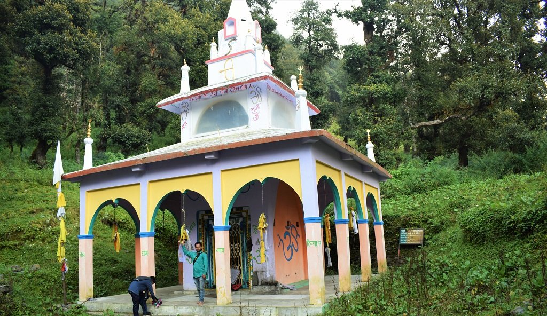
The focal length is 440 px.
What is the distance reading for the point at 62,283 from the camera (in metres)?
12.8

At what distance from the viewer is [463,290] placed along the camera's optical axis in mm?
9117

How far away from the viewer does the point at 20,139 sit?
1004 inches

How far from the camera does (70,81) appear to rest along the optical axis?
102ft

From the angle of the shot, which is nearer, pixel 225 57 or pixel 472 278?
pixel 472 278

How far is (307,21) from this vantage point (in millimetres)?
33781

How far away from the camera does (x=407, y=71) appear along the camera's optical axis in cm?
3278

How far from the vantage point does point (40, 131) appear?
2530cm

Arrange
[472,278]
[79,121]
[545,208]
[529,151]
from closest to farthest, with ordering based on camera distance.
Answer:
[472,278], [545,208], [529,151], [79,121]

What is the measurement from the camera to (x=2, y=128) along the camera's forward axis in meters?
25.0

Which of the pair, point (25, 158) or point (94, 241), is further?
point (25, 158)

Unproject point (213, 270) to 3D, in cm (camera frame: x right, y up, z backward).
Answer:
(-181, -339, -1317)

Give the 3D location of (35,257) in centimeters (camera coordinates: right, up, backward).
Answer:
(-824, -343, -1511)

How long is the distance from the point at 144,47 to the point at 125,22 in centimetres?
490

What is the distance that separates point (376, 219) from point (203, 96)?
7.21 m

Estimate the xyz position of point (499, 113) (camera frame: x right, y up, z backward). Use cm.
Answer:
(1277, 249, -2470)

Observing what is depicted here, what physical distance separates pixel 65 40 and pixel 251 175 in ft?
68.0

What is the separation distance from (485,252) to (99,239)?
1412cm

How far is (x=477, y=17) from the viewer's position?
92.0 feet

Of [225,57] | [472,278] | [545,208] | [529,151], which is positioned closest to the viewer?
[472,278]

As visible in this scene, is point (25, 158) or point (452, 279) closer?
point (452, 279)

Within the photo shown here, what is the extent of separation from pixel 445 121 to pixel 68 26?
24.4 m

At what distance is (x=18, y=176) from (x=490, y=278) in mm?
21556
